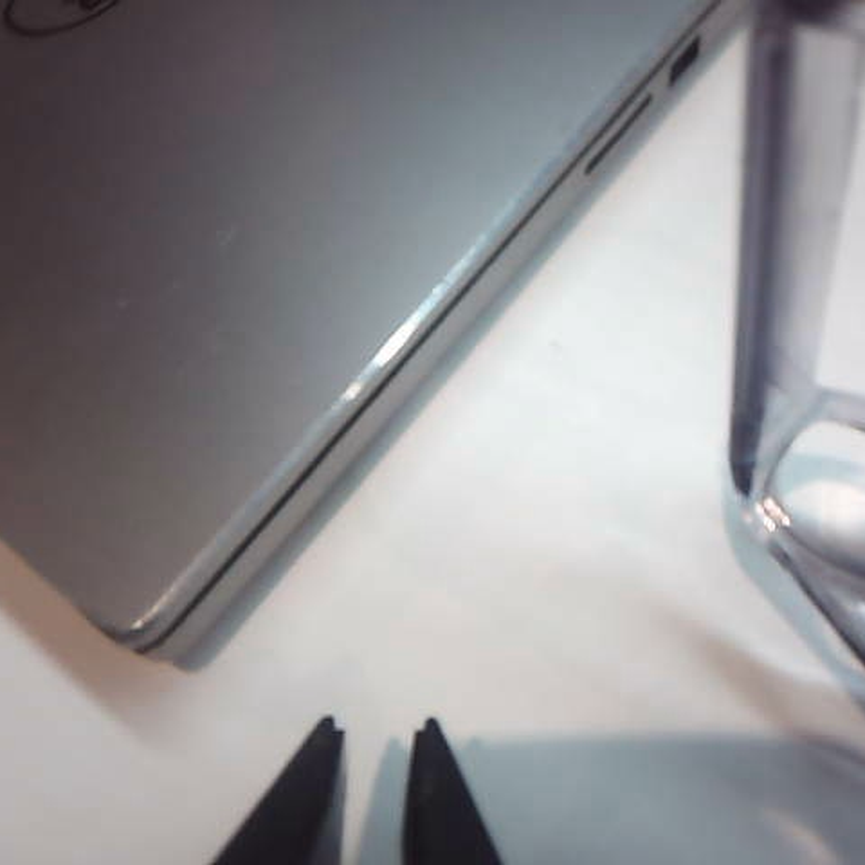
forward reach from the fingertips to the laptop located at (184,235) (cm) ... 10.4
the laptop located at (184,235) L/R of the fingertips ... left
